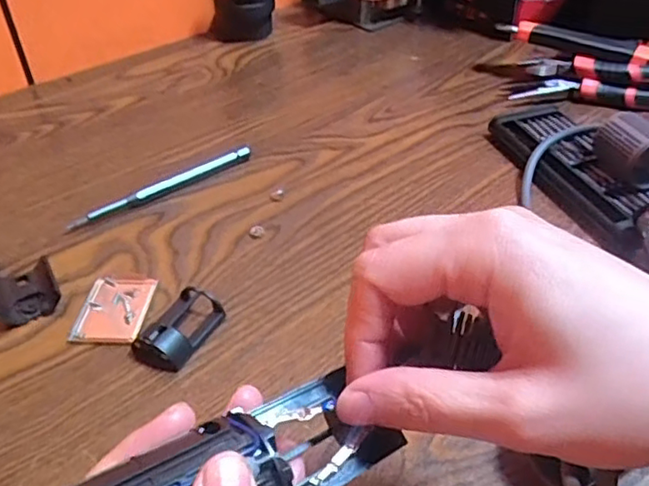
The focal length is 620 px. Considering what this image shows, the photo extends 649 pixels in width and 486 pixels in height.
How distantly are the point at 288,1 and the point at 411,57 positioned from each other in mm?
171

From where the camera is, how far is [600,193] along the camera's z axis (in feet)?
1.339

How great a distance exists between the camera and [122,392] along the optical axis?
0.312 meters

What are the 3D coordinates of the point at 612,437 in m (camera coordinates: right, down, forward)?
(0.071, 0.048, 0.150)

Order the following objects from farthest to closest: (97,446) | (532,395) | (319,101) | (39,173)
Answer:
(319,101)
(39,173)
(97,446)
(532,395)

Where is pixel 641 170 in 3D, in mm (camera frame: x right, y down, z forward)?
(208, -48, 397)

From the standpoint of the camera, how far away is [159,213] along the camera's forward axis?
418 mm

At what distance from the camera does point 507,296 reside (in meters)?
0.159

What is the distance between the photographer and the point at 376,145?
48.0 cm

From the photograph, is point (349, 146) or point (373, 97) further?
point (373, 97)

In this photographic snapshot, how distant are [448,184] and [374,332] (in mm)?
280

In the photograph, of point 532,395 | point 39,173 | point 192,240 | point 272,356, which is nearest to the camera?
point 532,395

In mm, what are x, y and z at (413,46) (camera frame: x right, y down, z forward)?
(89, -197, 616)

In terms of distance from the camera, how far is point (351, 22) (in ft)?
2.152

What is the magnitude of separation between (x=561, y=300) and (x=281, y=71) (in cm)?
47.2

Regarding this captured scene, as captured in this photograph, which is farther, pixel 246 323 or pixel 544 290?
pixel 246 323

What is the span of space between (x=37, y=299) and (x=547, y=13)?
52.0 cm

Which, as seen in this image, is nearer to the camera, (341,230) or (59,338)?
(59,338)

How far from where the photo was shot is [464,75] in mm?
564

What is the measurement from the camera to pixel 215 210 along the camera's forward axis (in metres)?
0.420

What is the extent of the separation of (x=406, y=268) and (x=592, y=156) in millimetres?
323

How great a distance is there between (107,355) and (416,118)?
308 mm

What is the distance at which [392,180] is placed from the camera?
446 mm
